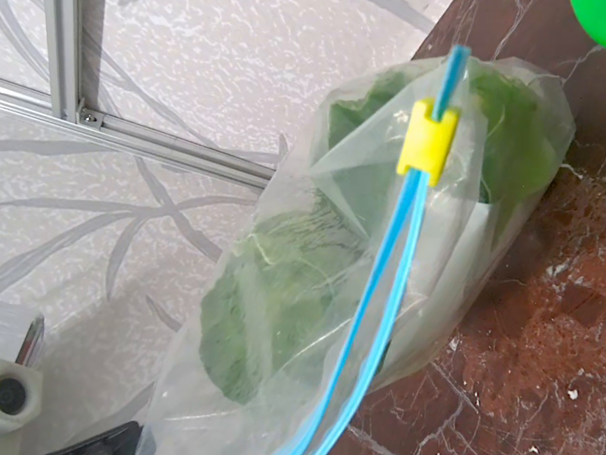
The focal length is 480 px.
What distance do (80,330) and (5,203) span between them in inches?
7.63

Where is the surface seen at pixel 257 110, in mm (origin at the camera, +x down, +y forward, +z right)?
(-166, 765, -62)

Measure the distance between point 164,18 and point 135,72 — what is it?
0.369 feet

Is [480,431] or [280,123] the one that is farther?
[280,123]

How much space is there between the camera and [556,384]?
0.840 feet

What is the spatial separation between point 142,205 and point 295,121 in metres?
0.27

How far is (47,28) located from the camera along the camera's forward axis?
65.3 cm

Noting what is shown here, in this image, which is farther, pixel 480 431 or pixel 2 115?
pixel 2 115

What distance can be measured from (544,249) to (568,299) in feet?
0.13

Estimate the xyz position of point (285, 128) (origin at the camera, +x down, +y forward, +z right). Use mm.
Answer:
(-147, 789, -22)

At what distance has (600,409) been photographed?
224 millimetres

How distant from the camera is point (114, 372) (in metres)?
0.71

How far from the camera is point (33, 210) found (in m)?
0.76

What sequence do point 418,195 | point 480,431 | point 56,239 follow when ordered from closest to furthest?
1. point 418,195
2. point 480,431
3. point 56,239

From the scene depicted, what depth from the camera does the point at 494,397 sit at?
30.4 centimetres

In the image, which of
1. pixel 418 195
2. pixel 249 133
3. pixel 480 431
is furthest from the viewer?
pixel 249 133

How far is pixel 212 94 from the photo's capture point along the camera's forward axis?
29.64 inches

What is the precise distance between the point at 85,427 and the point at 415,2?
0.65 m

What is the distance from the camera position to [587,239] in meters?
0.26

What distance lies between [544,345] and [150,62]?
2.071ft

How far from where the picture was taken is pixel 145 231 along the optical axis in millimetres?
800

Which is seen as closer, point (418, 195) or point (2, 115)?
point (418, 195)

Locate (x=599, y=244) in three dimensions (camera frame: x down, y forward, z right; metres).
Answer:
(0.009, 0.249, 0.172)
